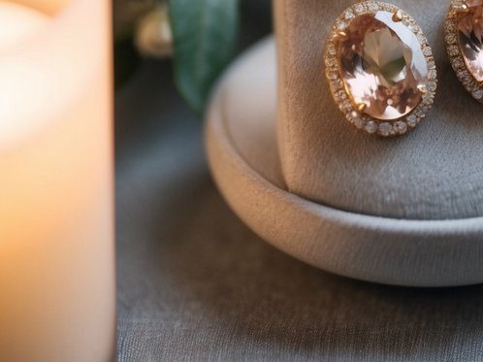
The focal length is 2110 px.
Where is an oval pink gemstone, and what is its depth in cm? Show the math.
Location: (382, 66)
Opposite edges: (363, 13), (400, 117)
Apparent size = √((400 - 363)² + (117 - 13)²) = 110 px
Physical size ≈ 1.8 cm
Distance from the camera = focal length · physical size / apparent size = 2110 · 1.8 / 110 = 34.5 cm
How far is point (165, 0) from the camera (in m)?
0.394
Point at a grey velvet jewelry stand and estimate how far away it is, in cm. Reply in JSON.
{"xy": [454, 151], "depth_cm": 34.3}
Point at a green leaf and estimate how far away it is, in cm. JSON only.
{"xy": [201, 13], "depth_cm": 38.1}
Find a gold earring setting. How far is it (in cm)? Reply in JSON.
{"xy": [372, 35], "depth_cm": 34.3}
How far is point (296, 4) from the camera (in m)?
0.351
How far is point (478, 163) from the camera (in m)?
0.341
